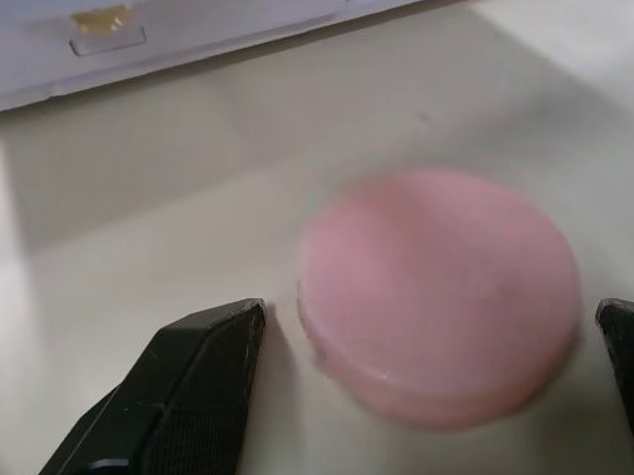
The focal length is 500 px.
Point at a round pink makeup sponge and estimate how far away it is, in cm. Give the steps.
Position in the image: (440, 295)
Edges: (299, 287), (581, 310)
Apparent span = √((581 - 299)² + (310 - 287)²) = 283 px
Physical span ≈ 5.2 cm
Distance from the camera = focal length · physical span / apparent span = 500 · 5.2 / 283 = 9.2 cm
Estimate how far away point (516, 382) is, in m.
0.080
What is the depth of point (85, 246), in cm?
12.0
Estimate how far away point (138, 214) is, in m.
0.126
